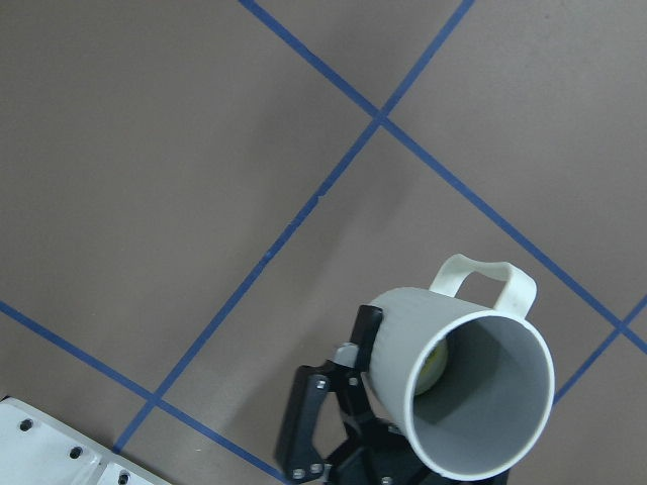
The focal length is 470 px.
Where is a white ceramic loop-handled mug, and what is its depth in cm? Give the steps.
Position in the image: (481, 416)
Edges: (373, 388), (548, 349)
Apparent size = √((548 − 373)² + (388 − 349)²) = 179 px
Physical size ≈ 9.4 cm
Depth = focal length × physical size / apparent size = 470 × 9.4 / 179 = 24.7 cm
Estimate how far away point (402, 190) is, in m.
0.507
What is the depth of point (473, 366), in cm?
29.7
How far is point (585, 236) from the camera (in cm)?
54.1
